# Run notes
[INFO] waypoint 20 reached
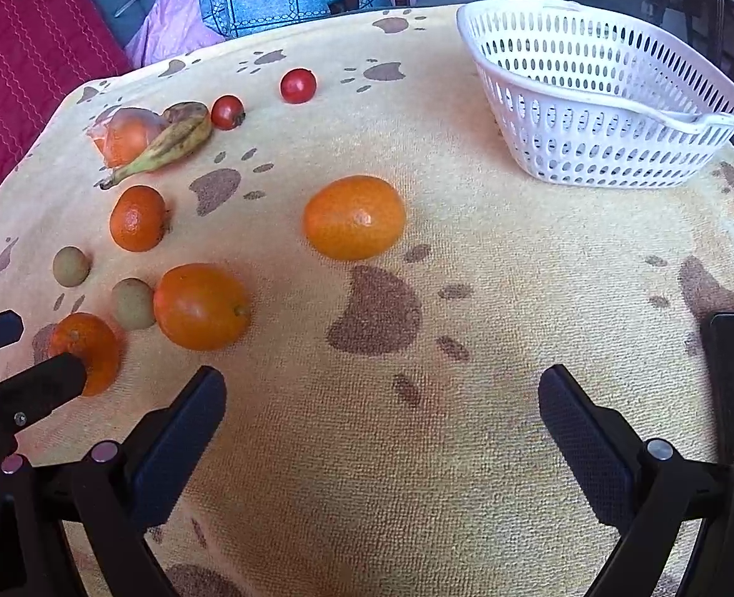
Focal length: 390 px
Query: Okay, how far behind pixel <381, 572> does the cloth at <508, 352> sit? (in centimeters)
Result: 3.8 centimeters
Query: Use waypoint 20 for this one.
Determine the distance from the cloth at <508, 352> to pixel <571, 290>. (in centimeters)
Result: 4.3 centimeters
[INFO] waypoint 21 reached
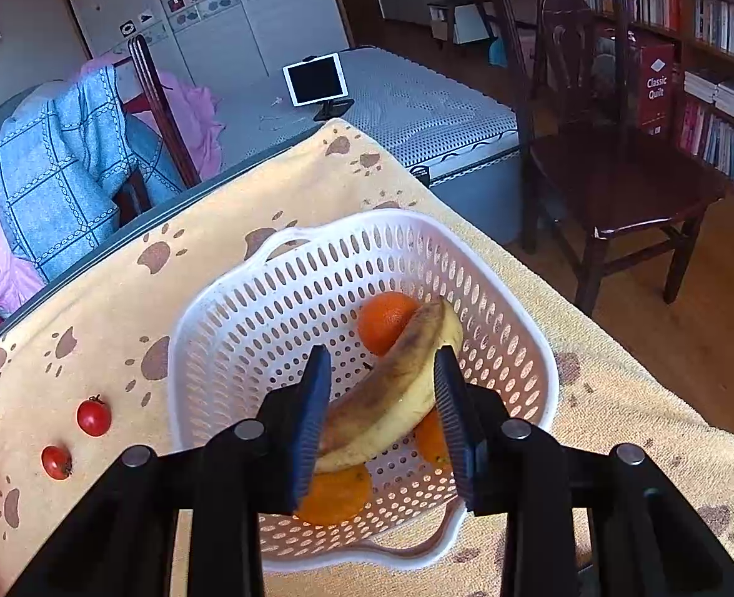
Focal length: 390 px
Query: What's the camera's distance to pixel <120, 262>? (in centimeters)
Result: 37.5 centimeters
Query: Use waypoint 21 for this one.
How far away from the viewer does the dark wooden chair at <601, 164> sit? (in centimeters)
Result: 73.9 centimeters
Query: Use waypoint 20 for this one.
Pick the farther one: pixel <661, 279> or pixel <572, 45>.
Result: Pixel <572, 45>
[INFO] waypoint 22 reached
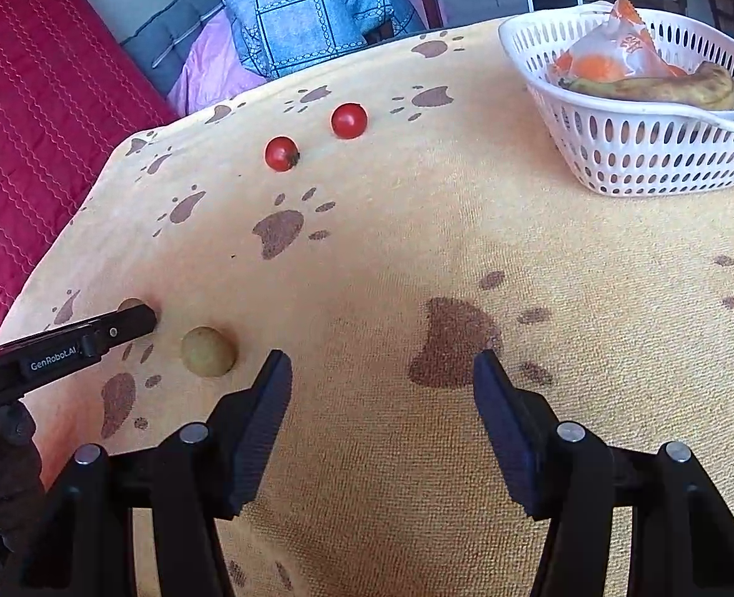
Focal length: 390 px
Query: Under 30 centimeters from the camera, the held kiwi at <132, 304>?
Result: Yep
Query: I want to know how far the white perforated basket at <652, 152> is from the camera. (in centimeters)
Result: 12.2 centimeters
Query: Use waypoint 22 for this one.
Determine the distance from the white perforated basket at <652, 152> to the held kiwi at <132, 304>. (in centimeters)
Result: 30.1 centimeters
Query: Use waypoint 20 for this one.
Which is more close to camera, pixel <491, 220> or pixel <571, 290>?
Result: Pixel <571, 290>
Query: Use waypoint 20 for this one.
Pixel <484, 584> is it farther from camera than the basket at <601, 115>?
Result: Nope
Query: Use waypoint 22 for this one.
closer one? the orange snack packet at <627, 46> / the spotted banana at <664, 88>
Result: The spotted banana
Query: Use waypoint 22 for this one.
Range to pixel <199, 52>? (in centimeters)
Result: 118.1 centimeters
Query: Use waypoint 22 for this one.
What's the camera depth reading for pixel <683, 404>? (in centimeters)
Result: 10.2 centimeters
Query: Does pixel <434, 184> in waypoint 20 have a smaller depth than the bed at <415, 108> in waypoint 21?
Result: Yep
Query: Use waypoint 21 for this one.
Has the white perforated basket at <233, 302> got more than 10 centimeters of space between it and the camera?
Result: Yep
